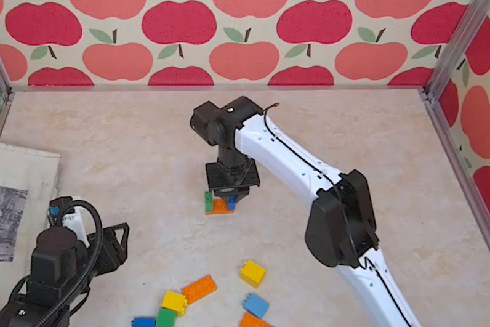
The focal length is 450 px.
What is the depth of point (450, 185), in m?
1.038
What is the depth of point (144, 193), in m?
1.033
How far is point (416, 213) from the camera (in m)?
0.992
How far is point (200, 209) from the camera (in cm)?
99.8
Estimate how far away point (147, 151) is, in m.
1.114
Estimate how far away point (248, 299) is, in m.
0.867
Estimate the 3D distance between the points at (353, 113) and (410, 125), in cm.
14.4
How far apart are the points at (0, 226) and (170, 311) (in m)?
0.390
